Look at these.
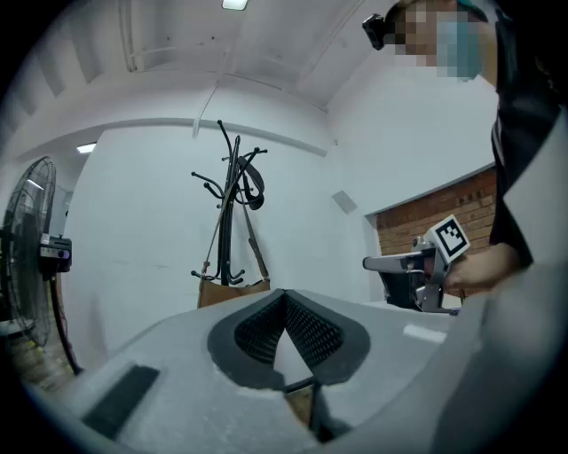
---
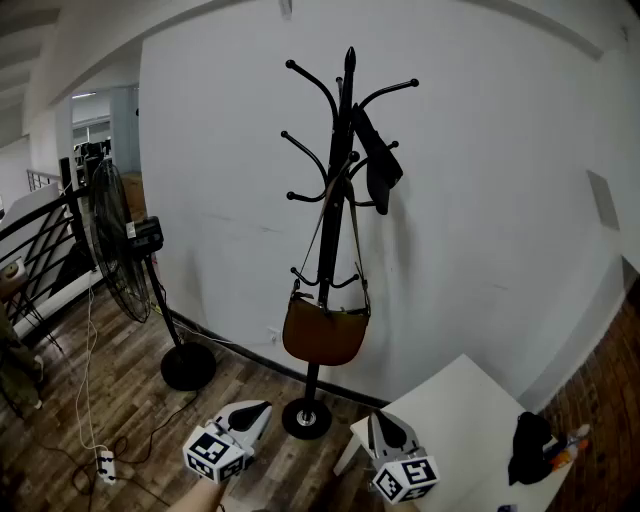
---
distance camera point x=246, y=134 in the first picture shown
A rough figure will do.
1.02 m, roughly.
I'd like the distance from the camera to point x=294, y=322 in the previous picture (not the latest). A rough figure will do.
Estimated at 0.09 m.
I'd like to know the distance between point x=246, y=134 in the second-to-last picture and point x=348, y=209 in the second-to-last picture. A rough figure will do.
About 1.16 m.
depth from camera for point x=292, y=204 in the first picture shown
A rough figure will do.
Its depth is about 1.03 m.
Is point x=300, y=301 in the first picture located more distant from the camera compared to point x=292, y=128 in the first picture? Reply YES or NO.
NO
